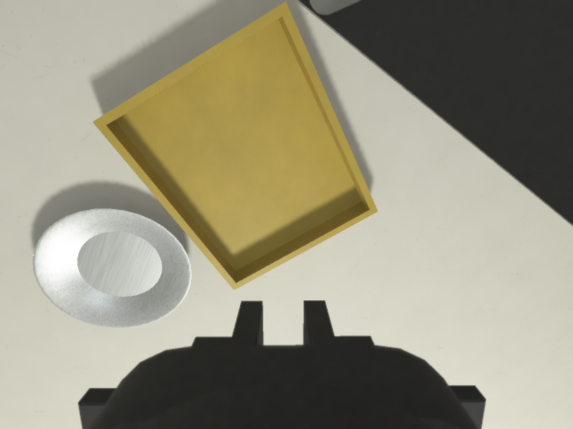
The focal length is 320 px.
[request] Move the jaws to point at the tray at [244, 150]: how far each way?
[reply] 4.1 centimetres left and 6.5 centimetres up
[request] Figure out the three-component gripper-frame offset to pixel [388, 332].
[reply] 17.0 centimetres right, 22.6 centimetres down and 33.9 centimetres forward
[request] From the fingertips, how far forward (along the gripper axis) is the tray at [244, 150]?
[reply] Approximately 23.1 centimetres
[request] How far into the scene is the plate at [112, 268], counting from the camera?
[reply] Approximately 37.7 centimetres
